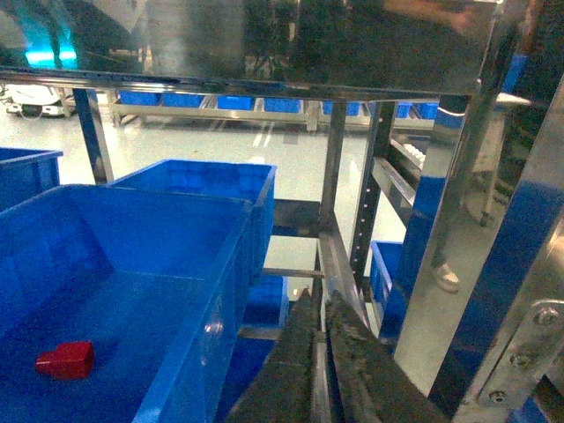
[request] fingertips to the red block at pixel [66, 359], forward component along the gripper's pointing direction only, in centimeters? No need to be exact. Answer in a sentence.
[reply] Only counting the approach direction, the red block at pixel [66, 359] is forward of the fingertip plane by 20 centimetres.
[request] In this wrist-cam shot, is the bolted bracket at pixel [529, 345] on the left or the right side of the fingers? Answer in a sentence.
[reply] To bring the tool in line with the bolted bracket at pixel [529, 345], nudge it right.
[request] Along the line the hand is pointing, how far ahead of the fingertips does the bolted bracket at pixel [529, 345] lie, in centimeters? No need to be exact. Answer in a sentence.
[reply] Along where the gripper points, the separation between its tips and the bolted bracket at pixel [529, 345] is 11 centimetres.
